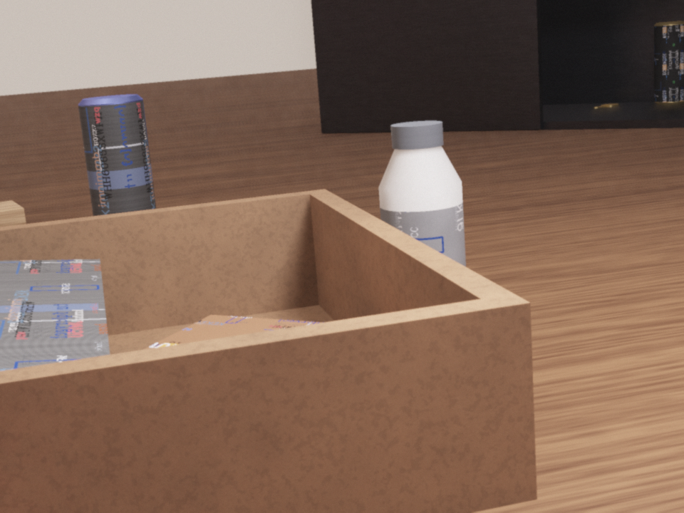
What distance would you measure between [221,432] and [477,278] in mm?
119

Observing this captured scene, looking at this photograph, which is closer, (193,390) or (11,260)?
(193,390)

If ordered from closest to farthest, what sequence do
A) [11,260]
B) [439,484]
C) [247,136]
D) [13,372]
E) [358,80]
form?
1. [13,372]
2. [439,484]
3. [11,260]
4. [358,80]
5. [247,136]

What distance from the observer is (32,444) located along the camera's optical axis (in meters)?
0.306

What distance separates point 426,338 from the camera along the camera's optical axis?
33.3cm

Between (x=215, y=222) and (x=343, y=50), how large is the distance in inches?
43.43

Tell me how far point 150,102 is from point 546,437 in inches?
112.88

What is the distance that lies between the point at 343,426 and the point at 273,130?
1.567 meters

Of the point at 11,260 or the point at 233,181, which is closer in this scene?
the point at 11,260

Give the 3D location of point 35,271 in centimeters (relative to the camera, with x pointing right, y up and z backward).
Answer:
(-16.3, -0.8, -52.0)

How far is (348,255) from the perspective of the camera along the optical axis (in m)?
0.534

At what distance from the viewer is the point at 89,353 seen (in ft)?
1.253

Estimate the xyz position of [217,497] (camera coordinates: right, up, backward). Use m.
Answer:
(-0.041, -0.080, -0.325)

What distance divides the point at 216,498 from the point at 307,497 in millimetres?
31

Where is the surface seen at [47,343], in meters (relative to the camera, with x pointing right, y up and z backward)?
(-0.119, -0.035, -0.394)

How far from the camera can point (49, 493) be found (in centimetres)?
31.0

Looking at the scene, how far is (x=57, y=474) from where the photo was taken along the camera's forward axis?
0.310m

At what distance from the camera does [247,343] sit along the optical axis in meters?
0.320

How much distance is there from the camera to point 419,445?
0.341 meters

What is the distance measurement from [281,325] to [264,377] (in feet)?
0.556

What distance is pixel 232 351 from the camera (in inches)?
12.46

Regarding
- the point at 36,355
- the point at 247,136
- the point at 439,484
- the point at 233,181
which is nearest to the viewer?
the point at 439,484

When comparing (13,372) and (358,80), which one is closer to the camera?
(13,372)
